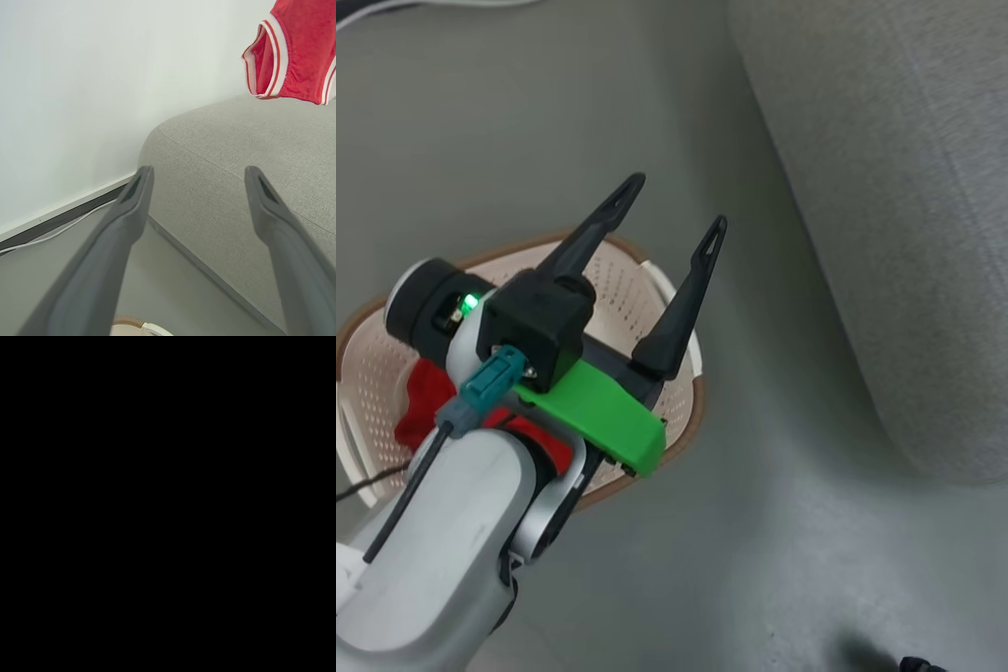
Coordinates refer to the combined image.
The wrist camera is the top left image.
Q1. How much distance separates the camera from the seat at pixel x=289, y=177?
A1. 33.8 cm

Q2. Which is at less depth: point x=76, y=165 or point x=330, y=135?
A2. point x=330, y=135

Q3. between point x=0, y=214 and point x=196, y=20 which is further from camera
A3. point x=196, y=20

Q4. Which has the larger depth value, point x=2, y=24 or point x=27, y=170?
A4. point x=27, y=170

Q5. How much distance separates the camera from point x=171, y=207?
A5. 46.0 cm

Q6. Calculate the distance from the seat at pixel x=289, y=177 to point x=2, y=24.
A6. 48.8 cm

